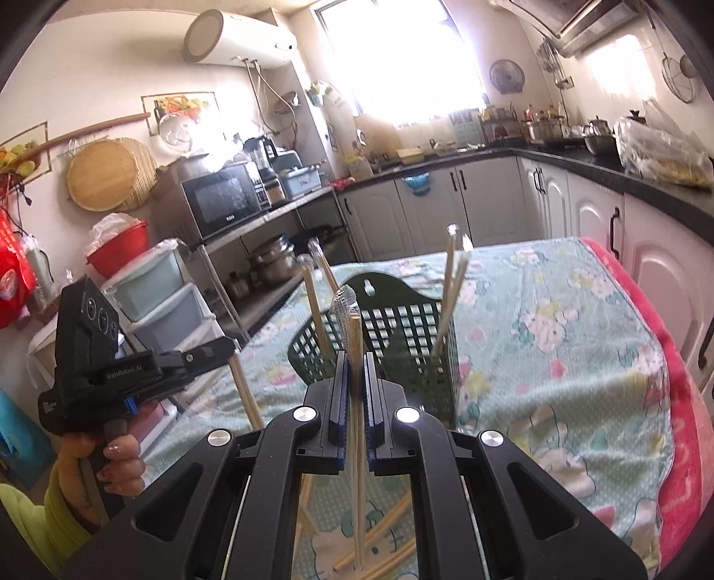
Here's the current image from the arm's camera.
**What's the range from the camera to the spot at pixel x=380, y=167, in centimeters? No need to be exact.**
204 centimeters.

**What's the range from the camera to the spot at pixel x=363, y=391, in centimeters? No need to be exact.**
10 centimeters.

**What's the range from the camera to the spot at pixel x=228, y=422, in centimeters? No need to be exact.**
36 centimeters.

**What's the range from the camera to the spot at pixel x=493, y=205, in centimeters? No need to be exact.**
151 centimeters.

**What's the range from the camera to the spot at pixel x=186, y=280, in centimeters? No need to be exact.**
91 centimeters.

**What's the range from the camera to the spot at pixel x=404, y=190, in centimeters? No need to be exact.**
168 centimeters.

